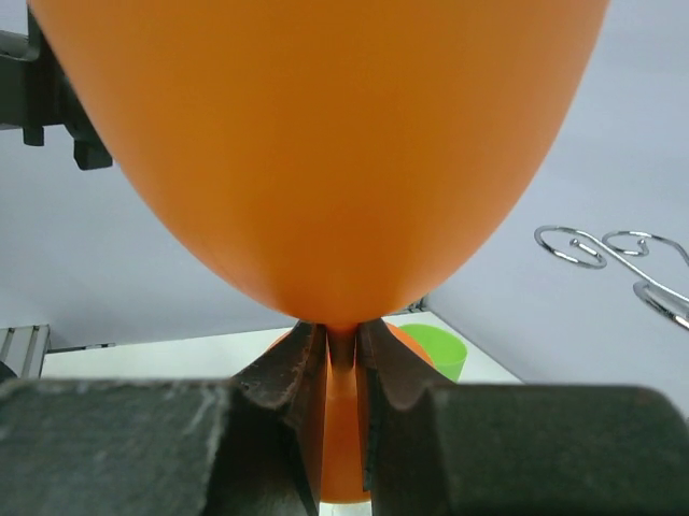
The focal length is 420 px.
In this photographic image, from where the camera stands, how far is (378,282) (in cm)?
8.4

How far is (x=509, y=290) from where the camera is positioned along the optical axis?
30.66 inches

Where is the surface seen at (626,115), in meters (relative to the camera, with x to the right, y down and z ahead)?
(0.403, -0.209, 0.596)

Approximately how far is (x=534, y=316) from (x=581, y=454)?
0.78 m

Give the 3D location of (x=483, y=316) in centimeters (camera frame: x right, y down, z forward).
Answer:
(27.5, 11.1, 83.4)

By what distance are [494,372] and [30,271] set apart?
760 mm

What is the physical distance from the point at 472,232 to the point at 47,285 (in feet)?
2.38

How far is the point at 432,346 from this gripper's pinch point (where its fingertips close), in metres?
0.37

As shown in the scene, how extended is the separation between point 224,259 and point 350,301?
2.7 cm

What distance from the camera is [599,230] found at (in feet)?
2.08

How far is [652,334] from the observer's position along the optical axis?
574 mm

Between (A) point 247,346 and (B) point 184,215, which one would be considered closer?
(B) point 184,215

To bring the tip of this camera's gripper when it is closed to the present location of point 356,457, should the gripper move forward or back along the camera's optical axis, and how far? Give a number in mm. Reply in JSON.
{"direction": "back", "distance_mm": 31}

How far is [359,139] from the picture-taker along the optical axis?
0.192 ft

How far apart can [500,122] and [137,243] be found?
2.288 feet

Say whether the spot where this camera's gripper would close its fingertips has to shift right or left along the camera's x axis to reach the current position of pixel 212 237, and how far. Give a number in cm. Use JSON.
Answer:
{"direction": "left", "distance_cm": 2.3}

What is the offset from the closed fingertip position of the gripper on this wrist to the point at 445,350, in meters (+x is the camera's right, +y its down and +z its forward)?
(0.117, 0.088, 0.339)

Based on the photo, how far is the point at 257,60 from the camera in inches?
2.01

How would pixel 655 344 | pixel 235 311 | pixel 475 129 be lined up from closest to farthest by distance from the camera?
1. pixel 475 129
2. pixel 655 344
3. pixel 235 311

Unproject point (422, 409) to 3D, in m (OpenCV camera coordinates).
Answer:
(0.007, 0.014, 0.040)

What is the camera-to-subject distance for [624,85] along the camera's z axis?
0.60 m

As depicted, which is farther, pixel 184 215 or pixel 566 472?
pixel 184 215

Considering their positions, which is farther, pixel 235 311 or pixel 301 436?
pixel 235 311

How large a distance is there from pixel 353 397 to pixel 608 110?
0.68 metres

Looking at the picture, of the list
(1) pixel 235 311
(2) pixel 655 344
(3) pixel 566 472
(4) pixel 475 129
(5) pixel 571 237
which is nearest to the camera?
(3) pixel 566 472

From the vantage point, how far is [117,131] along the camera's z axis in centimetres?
6.5

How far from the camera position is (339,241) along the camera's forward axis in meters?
0.07
